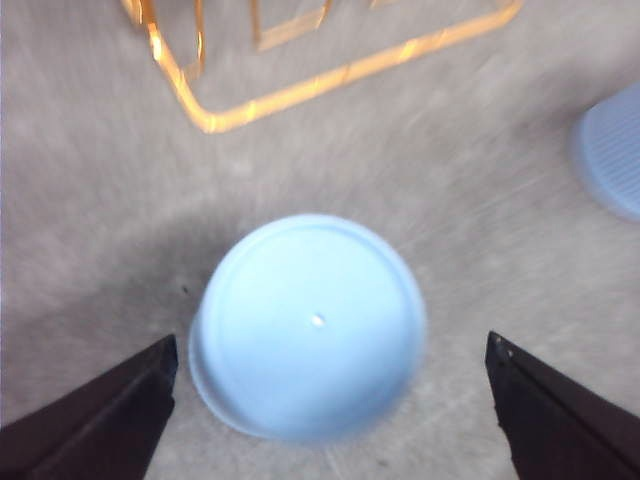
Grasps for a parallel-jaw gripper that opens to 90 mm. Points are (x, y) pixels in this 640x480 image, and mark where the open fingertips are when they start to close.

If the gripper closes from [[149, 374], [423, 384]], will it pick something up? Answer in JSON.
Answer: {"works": true}

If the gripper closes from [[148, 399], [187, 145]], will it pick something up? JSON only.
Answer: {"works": false, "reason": "slips"}

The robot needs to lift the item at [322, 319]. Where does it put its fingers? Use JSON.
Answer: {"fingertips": [[235, 228], [369, 446]]}

